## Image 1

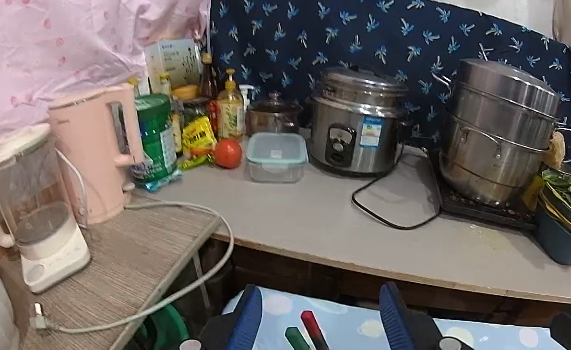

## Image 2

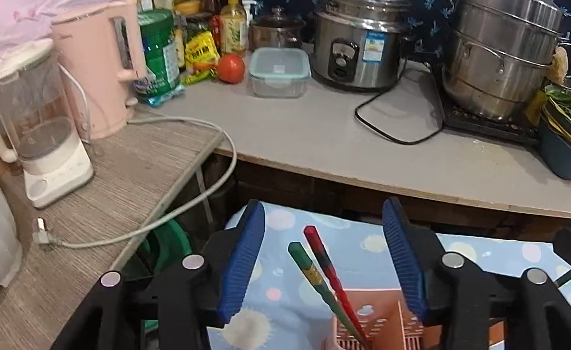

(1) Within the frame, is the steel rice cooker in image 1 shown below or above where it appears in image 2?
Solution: below
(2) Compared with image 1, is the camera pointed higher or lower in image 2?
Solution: lower
